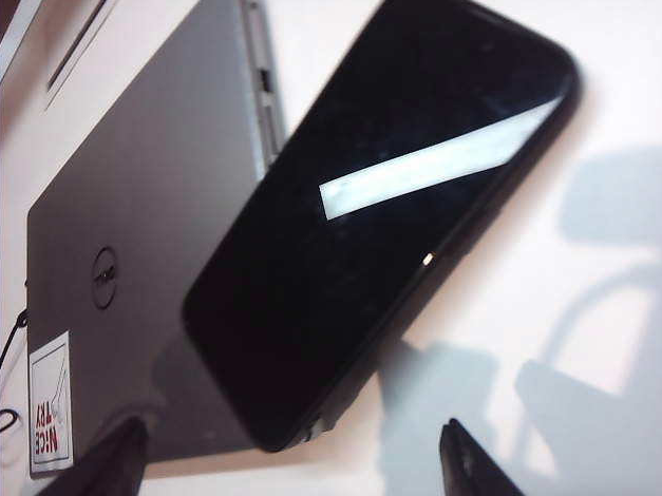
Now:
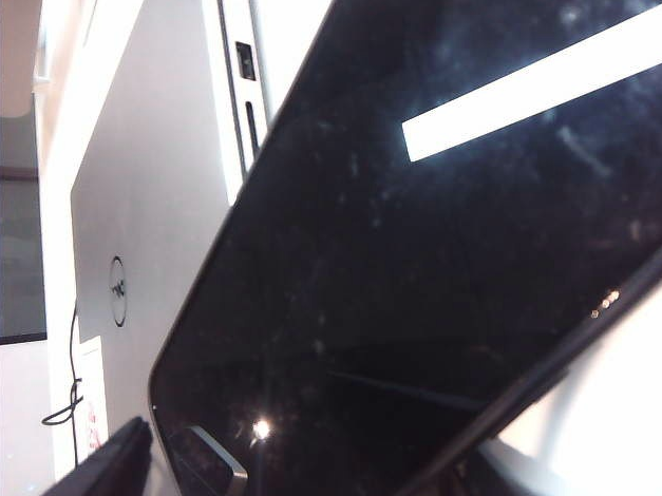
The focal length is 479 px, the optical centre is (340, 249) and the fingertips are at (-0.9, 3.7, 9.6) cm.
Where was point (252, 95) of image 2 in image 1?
[272, 102]
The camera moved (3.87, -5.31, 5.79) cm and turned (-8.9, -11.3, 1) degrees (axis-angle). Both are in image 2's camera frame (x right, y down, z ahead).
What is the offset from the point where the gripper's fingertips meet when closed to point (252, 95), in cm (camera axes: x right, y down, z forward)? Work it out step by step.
Same point in image 1: (272, 102)
Lens distortion: small
Without the rotation = (272, 102) rotated by (8.9, 11.3, -1) degrees = (363, 18)
Shift in x = 363 − 252 = 111 px
Pixels from centre = 363 − 340 = 23 px
Depth = (focal length × move right − pixels from centre × move ahead) ÷ shift = (479 × 3.87 − 23 × 5.79) ÷ 111 = (1853.73 − 133.17) ÷ 111 = 1720.56 ÷ 111 = 15.5 cm
Right of the camera = (x − centre x) × depth ÷ focal length = (252 − 340) × 15.5 ÷ 479 = -2.8 cm
Down from the camera = (y − centre y) × depth ÷ focal length = (95 − 249) × 15.5 ÷ 479 = -5.0 cm
Offset = (right, down, depth) − fingertips = (-2.8, -5.0, 15.5) − (-0.9, 3.7, 9.6) = (-1.9, -8.7, 5.9) cm
Between the fingers? no
